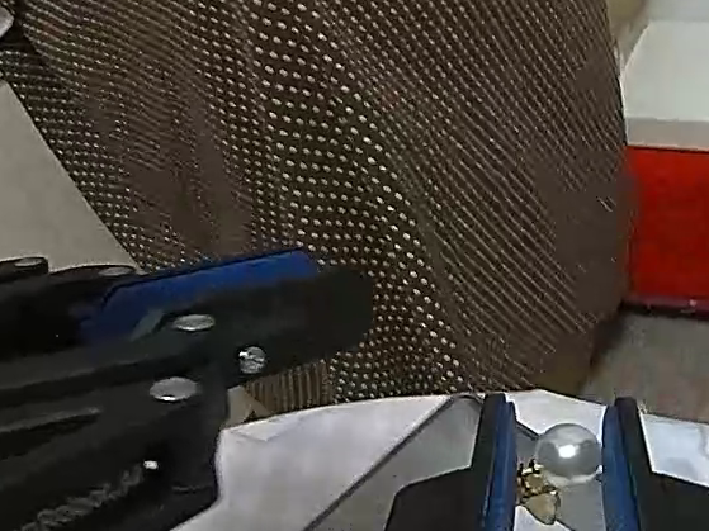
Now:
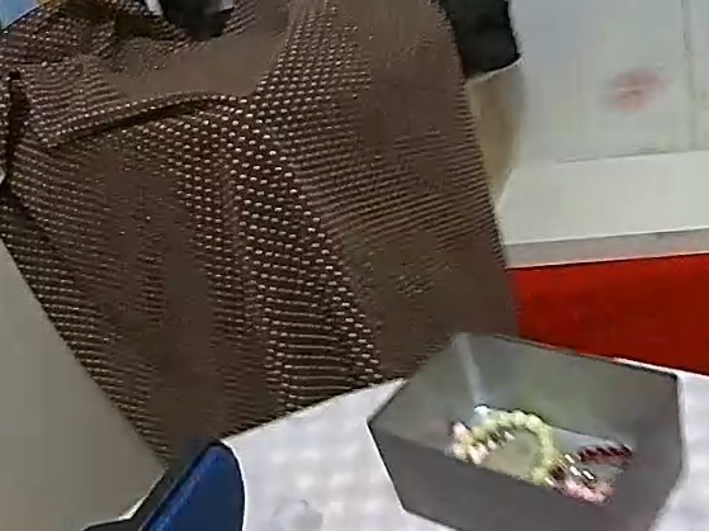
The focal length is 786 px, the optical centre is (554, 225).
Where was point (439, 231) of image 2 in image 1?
[540, 103]
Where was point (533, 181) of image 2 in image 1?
[671, 42]
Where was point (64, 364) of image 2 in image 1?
[95, 231]
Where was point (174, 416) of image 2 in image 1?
hidden
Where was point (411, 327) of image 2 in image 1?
[485, 221]
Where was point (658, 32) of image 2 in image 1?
out of view
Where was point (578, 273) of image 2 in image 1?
out of view
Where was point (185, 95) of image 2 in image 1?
out of view
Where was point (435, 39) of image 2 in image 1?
out of view
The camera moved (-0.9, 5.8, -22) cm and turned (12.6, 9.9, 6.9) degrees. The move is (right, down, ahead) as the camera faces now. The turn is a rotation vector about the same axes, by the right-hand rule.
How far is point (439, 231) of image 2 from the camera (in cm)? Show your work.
Match in image 1: (540, 103)
Lens distortion: small
Without the rotation = (540, 103) rotated by (-12.6, -9.9, -6.9) degrees = (399, 287)
Shift in y = 287 - 231 = 56 px
Pixels from centre = 287 - 225 = 62 px
Depth = (focal length · move down - pixels from centre · move ahead) / shift = (786 · 5.8 - 62 · (-22)) / 56 = (4558.8 - (-1364)) / 56 = 5922.8 / 56 = 105.8 cm
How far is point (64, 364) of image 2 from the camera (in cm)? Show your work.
Match in image 1: (95, 231)
Lens distortion: too large to triangulate
Depth by eye ≈ 92.1 cm
